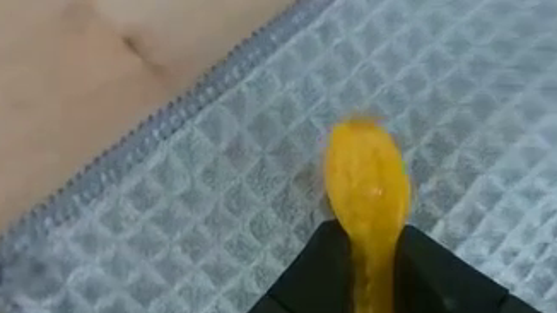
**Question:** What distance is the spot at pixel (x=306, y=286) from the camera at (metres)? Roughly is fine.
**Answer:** Roughly 0.08 metres.

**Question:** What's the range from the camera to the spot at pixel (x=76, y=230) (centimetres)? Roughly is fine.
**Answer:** Roughly 11 centimetres.

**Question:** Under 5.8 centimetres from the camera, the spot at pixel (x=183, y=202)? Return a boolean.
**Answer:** false

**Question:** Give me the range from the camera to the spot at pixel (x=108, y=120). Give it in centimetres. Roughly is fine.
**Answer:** Approximately 12 centimetres.

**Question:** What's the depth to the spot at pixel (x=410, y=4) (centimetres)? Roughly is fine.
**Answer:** The depth is 13 centimetres.

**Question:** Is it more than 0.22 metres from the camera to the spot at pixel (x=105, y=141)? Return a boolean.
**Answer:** false

